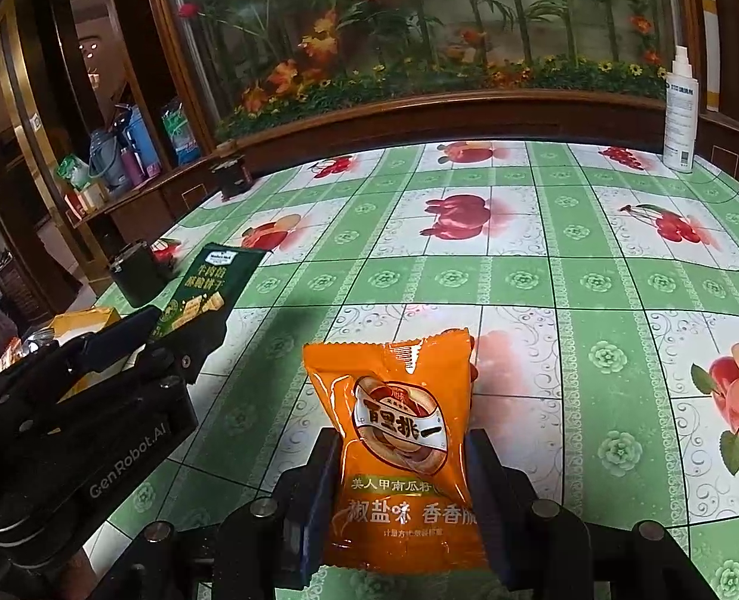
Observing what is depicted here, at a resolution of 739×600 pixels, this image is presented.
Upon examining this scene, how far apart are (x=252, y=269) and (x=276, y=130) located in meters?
1.204

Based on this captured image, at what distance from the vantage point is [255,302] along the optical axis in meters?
0.294

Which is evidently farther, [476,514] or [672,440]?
[672,440]

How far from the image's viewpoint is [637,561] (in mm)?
45

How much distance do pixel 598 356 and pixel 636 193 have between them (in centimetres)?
24.7

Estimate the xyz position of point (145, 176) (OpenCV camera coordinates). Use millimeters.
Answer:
(-1041, -597, 1405)

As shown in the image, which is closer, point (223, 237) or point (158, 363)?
point (158, 363)

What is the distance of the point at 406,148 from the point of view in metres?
0.518

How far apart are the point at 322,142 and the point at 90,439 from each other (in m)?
1.274

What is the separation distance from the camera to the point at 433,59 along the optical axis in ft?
3.309

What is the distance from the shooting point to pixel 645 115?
0.813 meters

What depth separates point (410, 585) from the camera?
109 mm

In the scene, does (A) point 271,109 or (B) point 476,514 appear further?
(A) point 271,109

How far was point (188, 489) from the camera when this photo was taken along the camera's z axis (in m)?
0.169

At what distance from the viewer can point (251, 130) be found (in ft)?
4.157

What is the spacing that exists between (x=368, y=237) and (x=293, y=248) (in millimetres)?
77

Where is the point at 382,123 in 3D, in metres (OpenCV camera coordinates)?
(0.032, -0.584, 1.115)
